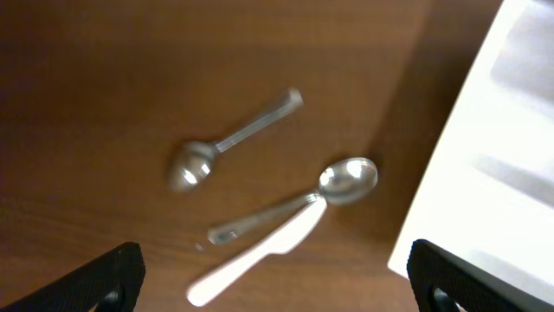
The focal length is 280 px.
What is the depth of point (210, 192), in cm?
32.0
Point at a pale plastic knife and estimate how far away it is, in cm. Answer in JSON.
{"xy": [283, 239], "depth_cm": 30.3}
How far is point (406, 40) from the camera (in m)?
0.36
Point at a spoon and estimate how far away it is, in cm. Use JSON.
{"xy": [349, 178], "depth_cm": 31.4}
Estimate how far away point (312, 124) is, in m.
0.34
